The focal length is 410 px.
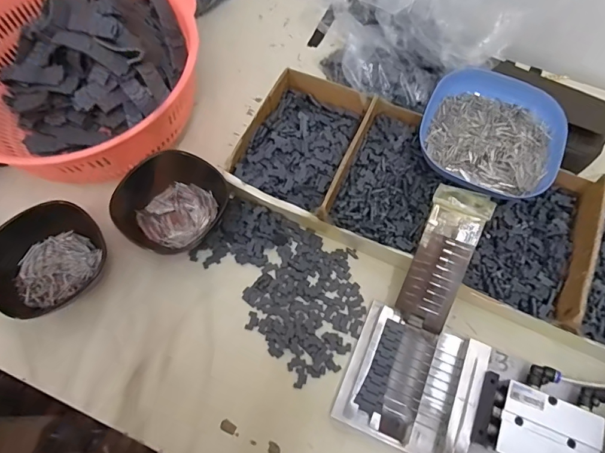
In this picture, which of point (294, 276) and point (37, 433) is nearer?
point (294, 276)

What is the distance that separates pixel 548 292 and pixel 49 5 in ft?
2.001

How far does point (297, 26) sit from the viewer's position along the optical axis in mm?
584

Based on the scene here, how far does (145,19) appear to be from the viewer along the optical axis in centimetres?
46.4

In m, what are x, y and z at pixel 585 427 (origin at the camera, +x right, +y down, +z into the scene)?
(0.242, 0.172, 0.348)

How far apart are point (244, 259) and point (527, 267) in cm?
29.0

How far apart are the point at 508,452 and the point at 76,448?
3.159 ft

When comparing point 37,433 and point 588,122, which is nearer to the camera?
point 588,122

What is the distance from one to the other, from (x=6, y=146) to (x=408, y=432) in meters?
0.512

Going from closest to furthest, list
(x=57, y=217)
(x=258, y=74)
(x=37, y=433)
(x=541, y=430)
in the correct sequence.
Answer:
(x=541, y=430) < (x=57, y=217) < (x=258, y=74) < (x=37, y=433)

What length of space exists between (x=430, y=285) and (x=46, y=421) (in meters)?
0.955

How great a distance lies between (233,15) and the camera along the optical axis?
0.592 meters

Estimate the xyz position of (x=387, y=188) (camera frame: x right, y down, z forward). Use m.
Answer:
(0.092, -0.041, 0.446)

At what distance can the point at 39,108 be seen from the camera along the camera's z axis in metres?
0.486

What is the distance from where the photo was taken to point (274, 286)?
431 millimetres

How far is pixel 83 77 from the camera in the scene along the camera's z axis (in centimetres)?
49.2

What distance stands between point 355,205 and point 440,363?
176mm

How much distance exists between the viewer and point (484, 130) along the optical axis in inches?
17.15

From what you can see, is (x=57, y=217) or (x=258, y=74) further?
(x=258, y=74)

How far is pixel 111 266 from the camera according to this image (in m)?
0.480

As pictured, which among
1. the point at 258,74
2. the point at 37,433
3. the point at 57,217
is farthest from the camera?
the point at 37,433

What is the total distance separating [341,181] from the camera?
0.430 m

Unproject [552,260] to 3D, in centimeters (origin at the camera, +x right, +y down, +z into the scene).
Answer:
(25.0, 3.4, 40.8)
